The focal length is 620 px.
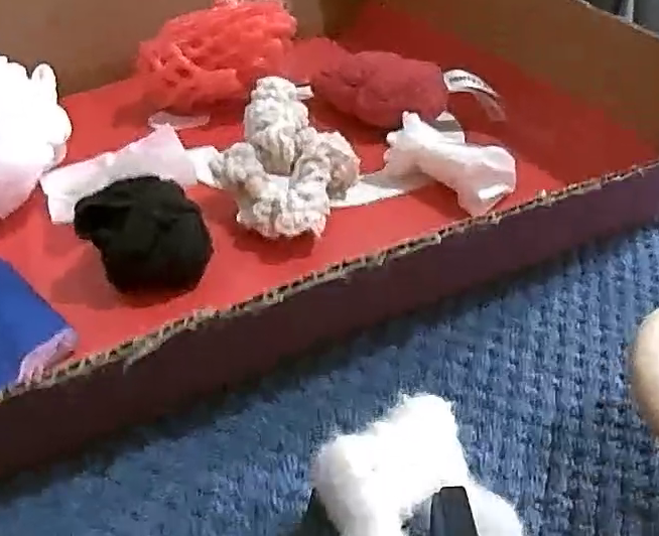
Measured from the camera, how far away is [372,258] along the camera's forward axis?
14.6 centimetres

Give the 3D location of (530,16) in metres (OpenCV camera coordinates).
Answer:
(0.093, -0.123, 0.272)

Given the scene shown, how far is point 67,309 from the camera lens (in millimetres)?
190

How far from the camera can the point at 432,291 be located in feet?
0.58

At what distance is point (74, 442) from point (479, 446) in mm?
105

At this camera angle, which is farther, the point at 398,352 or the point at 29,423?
the point at 398,352

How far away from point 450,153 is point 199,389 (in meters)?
0.13

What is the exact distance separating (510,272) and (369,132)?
0.12 metres

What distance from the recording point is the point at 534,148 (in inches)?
10.59

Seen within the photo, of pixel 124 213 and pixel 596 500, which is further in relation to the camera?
pixel 124 213

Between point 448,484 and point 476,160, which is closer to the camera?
point 448,484

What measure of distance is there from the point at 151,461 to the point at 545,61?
0.798ft

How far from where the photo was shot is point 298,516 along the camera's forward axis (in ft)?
0.45

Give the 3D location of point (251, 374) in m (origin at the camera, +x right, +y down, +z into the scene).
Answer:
(-0.021, 0.028, 0.164)

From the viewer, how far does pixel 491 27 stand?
0.30 meters

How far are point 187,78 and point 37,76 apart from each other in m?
0.07

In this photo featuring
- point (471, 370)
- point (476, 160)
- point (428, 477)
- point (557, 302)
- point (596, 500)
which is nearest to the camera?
point (428, 477)

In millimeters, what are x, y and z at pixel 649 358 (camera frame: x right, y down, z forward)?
(72, 19, 126)

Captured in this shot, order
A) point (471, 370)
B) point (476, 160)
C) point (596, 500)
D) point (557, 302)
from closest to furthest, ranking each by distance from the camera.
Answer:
point (596, 500)
point (471, 370)
point (557, 302)
point (476, 160)

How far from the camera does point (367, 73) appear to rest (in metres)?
0.28

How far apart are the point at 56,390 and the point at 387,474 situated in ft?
0.24

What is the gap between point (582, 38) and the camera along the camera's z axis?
0.813ft

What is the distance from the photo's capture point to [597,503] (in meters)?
0.14
